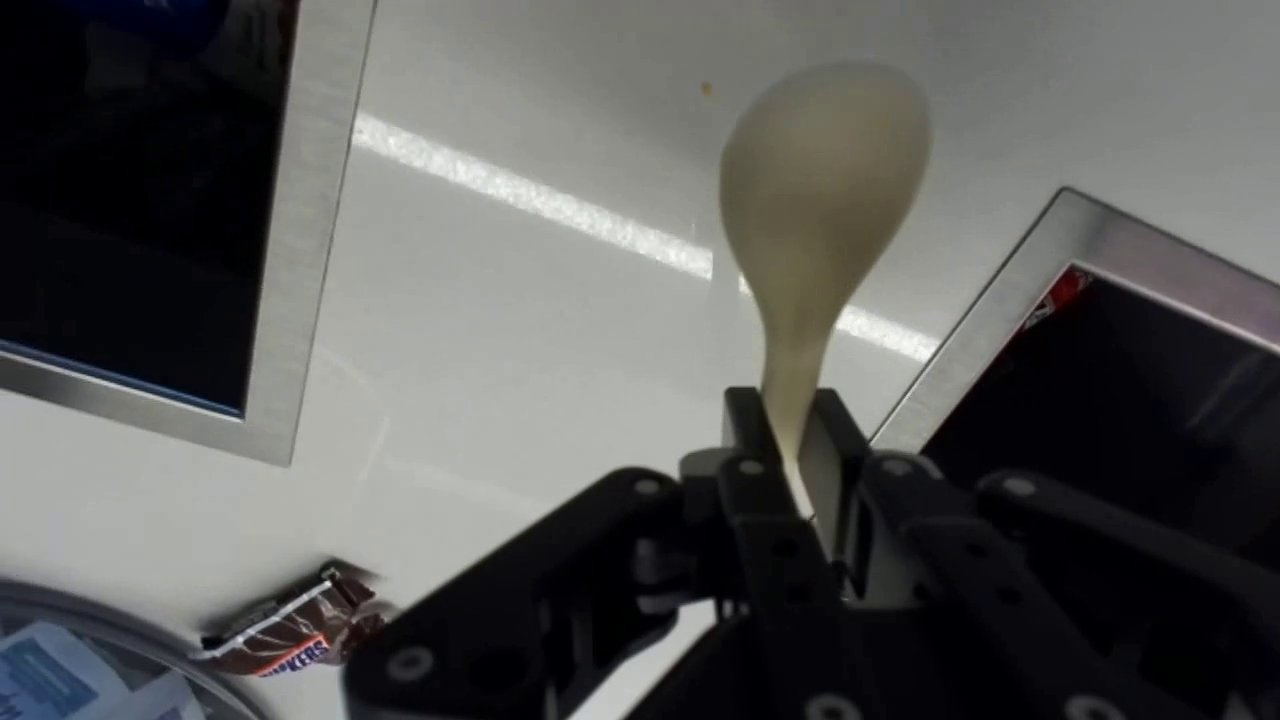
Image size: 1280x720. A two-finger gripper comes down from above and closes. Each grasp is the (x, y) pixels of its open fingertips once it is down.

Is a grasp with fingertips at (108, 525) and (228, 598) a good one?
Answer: No

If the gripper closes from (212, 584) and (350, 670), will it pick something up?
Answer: Yes

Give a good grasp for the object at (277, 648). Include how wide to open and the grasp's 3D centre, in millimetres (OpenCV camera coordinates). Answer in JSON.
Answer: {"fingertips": [[242, 591], [337, 657]], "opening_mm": 51, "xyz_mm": [-149, 110, 308]}

